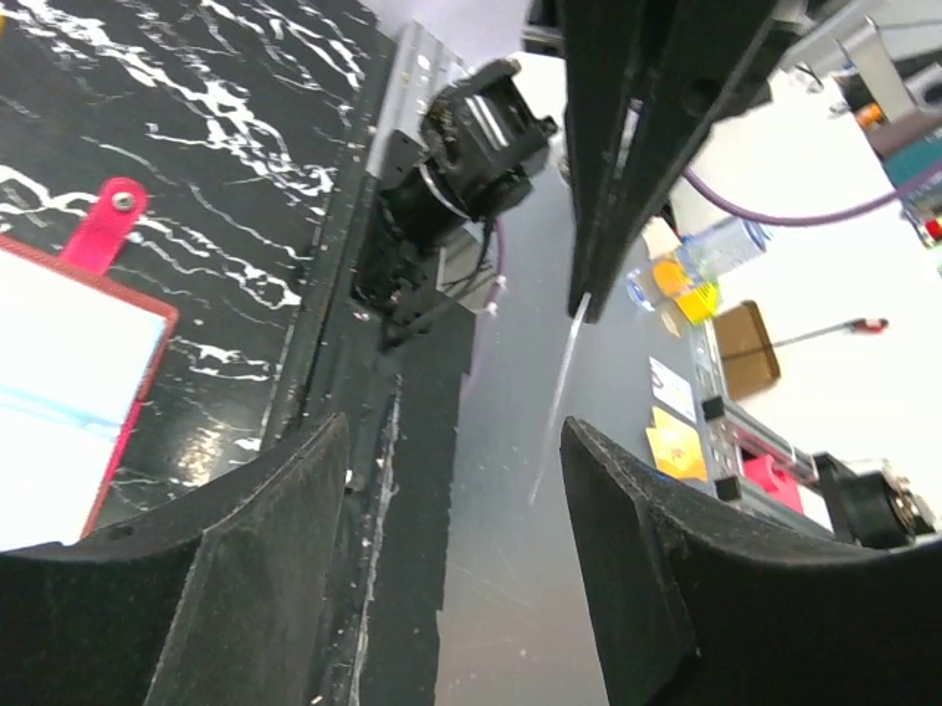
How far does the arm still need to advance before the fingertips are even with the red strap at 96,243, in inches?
6.3 inches

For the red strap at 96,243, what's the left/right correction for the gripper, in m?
left 0.193 metres

